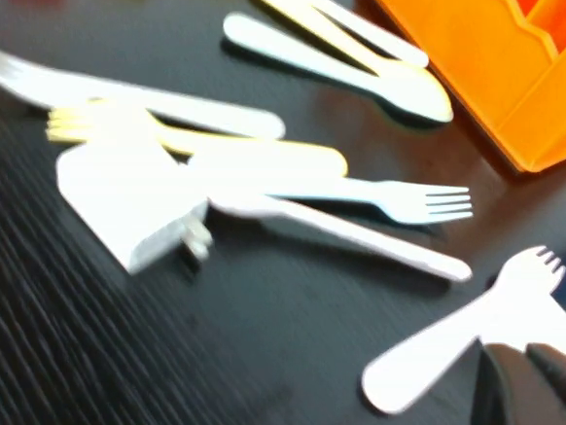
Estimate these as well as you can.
> In this image, which is closer: the pink fork near (472, 329) or the spot at pixel (497, 140)?
Should be the pink fork near (472, 329).
> Find how much deeper the spot at pixel (513, 64) is than the spot at pixel (414, 384) in this image. Report lengths in metres.
Estimated 0.107 m.
> As seen in the photo, which lies farther from the camera: the spot at pixel (80, 256) or the spot at pixel (477, 264)?
The spot at pixel (477, 264) sits farther back.
> Report the depth value at the spot at pixel (4, 372). Report lengths in metres.
Maybe 0.232 m.
